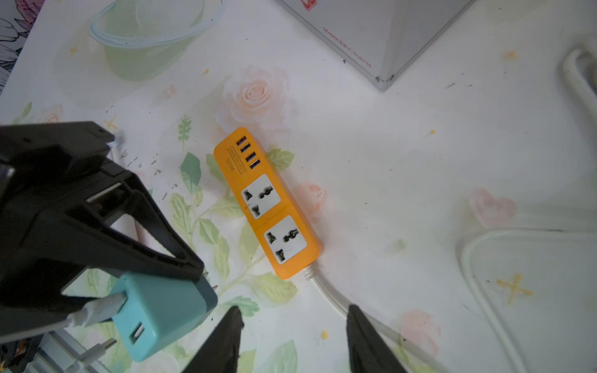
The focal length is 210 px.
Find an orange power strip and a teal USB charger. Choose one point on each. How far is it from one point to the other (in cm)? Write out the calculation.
Orange power strip: pixel (268, 206), depth ≈ 21.6 cm
Teal USB charger: pixel (161, 317), depth ≈ 10.7 cm
Offset in the image plane ≈ 6.2 cm
Depth offset = 21.6 - 10.7 = 10.9 cm
Straight-line distance = sqrt(offset in the image plane^2 + depth offset^2) = sqrt(6.2^2 + 10.9^2) = 12.5 cm
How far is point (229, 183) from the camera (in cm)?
23.2
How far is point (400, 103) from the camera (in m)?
0.233
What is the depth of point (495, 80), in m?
0.214
